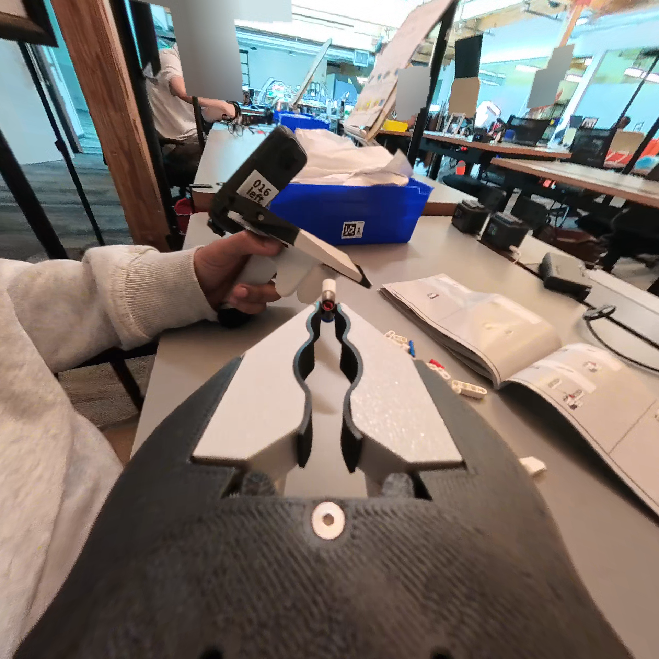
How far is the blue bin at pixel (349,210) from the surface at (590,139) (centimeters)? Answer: 409.2
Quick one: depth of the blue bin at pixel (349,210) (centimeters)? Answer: 45.6
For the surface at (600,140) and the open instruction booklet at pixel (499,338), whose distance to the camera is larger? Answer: surface at (600,140)
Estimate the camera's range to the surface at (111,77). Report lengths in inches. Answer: 46.8
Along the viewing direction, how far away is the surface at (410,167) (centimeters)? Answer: 46.9
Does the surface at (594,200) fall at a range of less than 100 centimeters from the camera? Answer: No.
